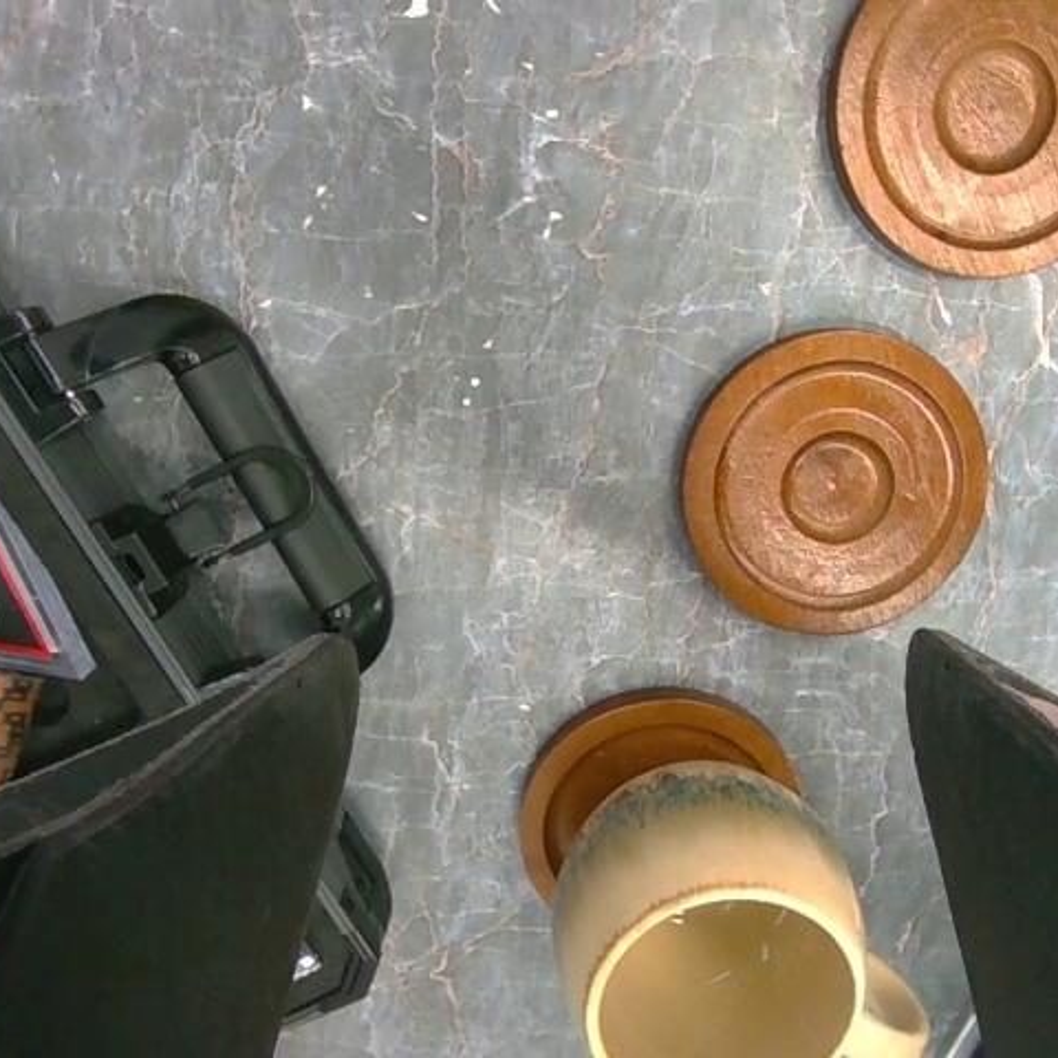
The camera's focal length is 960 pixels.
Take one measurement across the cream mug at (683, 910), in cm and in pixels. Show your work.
True size ≈ 9.6 cm
Edge pixels: (554, 910), (858, 910)
Apparent size = 858 − 554 = 304 px
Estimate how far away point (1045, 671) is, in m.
0.373
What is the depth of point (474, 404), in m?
0.328
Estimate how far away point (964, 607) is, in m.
0.363
